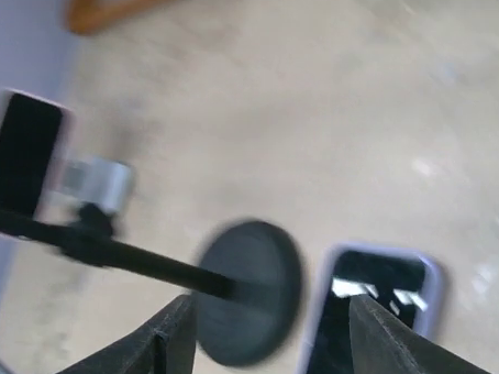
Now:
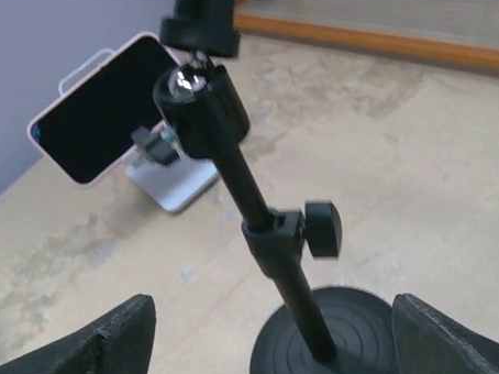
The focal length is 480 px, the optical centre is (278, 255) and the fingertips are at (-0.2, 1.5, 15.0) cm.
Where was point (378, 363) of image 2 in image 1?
[270, 280]
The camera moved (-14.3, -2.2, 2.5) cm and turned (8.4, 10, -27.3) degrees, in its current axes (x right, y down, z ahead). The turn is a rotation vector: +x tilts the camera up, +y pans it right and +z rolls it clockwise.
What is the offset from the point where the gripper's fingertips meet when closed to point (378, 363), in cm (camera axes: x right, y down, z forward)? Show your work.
In image 1: (270, 280)
Lens distortion: small
With the camera's turn undone = (270, 280) rotated by (-8.4, -10, 27.3) degrees = (159, 323)
Shift in x = 159 - 378 = -219 px
Pixels from centre = 159 - 278 = -119 px
Depth = (focal length * move right - pixels from centre * move ahead) / shift = (480 * (-14.3) - (-119) * 2.5) / (-219) = (-6864 - (-297.5)) / (-219) = -6566.5 / (-219) = 30.0 cm
Right of the camera = (x - centre x) * depth / focal length = (378 - 278) * 30.0 / 480 = 6.2 cm
Down from the camera = (y - centre y) * depth / focal length = (363 - 255) * 30.0 / 480 = 6.8 cm
Offset = (right, down, depth) - fingertips = (6.2, 6.8, 30.0) - (-0.2, 1.5, 15.0) = (6.4, 5.3, 15.0) cm
Would closing now pinch that exact spot? no
